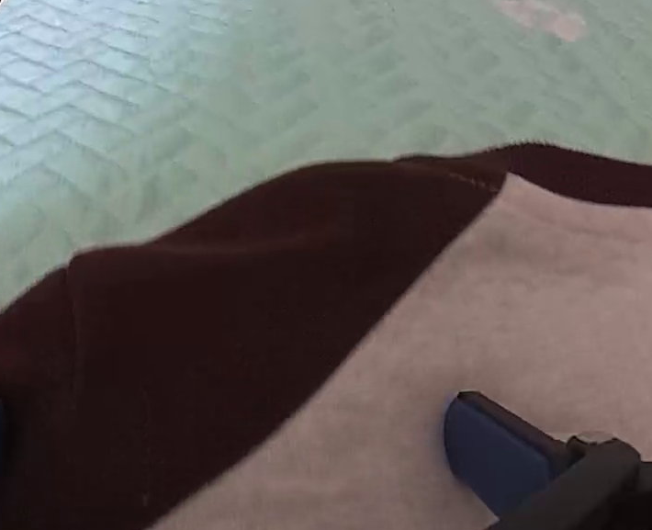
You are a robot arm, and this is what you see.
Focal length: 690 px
Query: is the green quilt at 54,125 behind the garment at 605,345 depth-wise
Result: Yep.
Query: What distance is pixel 216,432 from the camera at?
Result: I'd say 5.1in.
Query: how far away is pixel 528,80 from the camera in this shot
Result: That's 10.6in.
Query: Which one's nearer, pixel 598,204 or pixel 629,377?
Result: Pixel 629,377 is in front.
Query: Is pixel 234,283 nearer to the camera than pixel 45,408, or the other way round?
Result: Going with pixel 45,408.
